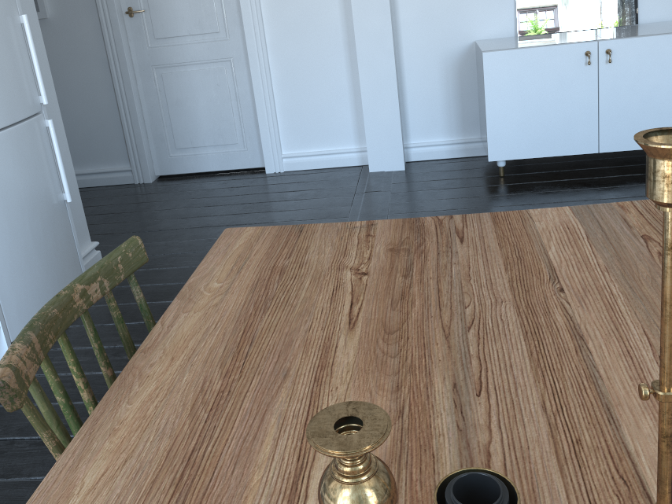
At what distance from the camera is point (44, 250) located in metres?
2.82

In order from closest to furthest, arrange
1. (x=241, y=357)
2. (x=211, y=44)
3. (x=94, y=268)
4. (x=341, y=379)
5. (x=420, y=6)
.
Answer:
(x=341, y=379) → (x=241, y=357) → (x=94, y=268) → (x=420, y=6) → (x=211, y=44)

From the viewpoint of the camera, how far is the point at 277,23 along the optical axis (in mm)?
4213

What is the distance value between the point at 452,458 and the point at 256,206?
3.27 metres

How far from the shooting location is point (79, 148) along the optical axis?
471 cm

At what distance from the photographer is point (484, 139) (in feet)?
13.2

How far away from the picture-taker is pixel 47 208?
2.85m

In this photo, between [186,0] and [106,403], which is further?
[186,0]

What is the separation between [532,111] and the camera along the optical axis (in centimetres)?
370

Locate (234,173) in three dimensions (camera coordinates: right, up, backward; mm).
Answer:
(-692, 536, -4692)

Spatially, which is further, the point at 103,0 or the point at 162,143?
the point at 162,143

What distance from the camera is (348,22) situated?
4160 mm

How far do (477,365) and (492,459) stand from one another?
0.62 ft

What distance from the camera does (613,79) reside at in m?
3.58

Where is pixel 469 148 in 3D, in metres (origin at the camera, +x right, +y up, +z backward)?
(0.85, 0.66, -4.37)

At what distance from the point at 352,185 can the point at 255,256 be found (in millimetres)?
2783

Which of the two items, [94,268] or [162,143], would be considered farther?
[162,143]

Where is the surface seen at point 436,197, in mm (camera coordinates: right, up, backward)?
(547, 296, -3754)

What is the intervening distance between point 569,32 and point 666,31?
101 cm

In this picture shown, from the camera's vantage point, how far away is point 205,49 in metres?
4.38

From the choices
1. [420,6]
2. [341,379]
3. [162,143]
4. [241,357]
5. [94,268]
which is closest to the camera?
[341,379]

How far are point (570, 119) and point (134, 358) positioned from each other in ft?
10.4

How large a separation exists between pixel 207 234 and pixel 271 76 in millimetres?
1276
